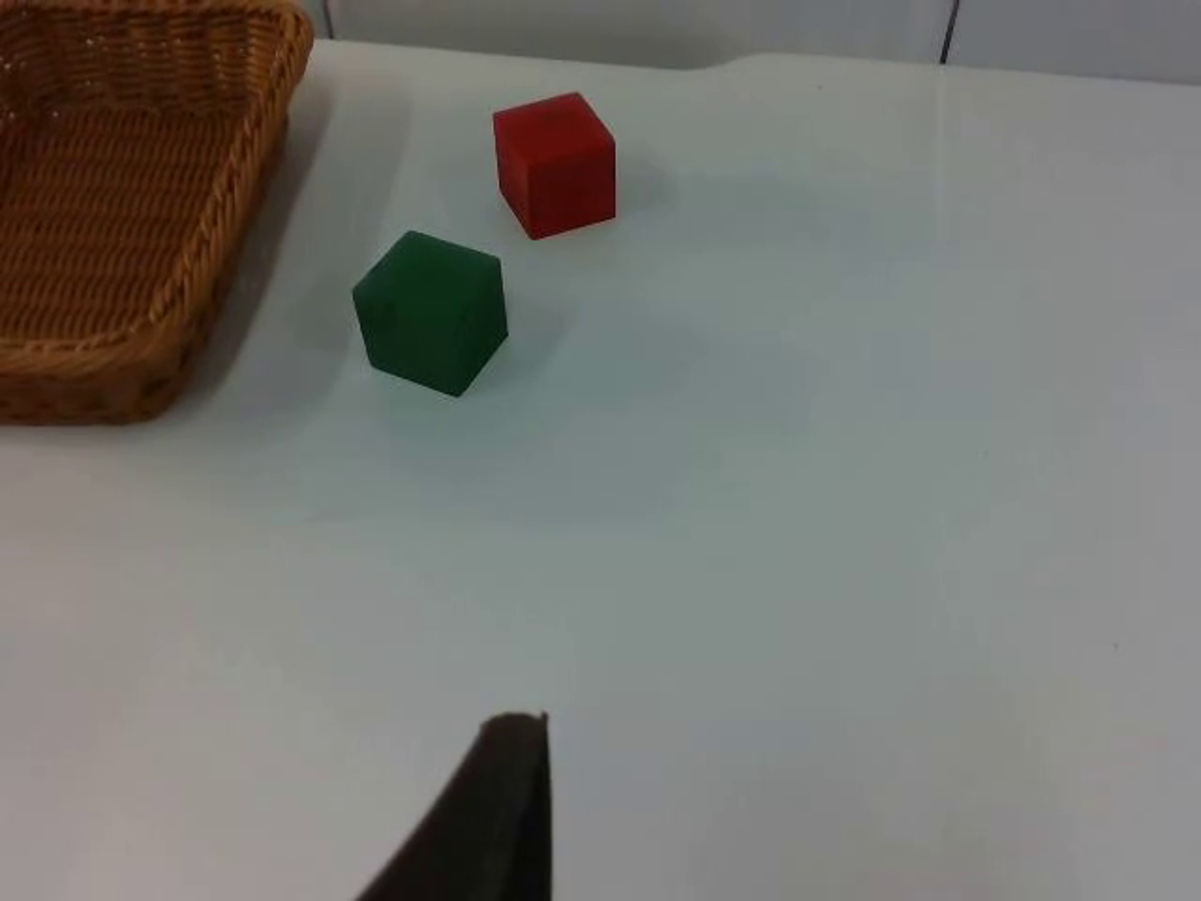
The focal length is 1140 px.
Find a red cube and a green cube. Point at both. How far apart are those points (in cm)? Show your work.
Red cube: pixel (556, 151), depth ≈ 57.6 cm
Green cube: pixel (432, 299), depth ≈ 51.0 cm
Offset across the image ≈ 10.0 cm
Depth offset = 57.6 - 51.0 = 6.6 cm
Distance = sqrt(offset across the image^2 + depth offset^2) = sqrt(10.0^2 + 6.6^2) = 12.0 cm
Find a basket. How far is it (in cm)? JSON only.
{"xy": [143, 107], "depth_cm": 67.1}
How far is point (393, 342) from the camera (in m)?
0.53
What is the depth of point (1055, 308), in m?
0.57
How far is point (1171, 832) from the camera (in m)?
0.40
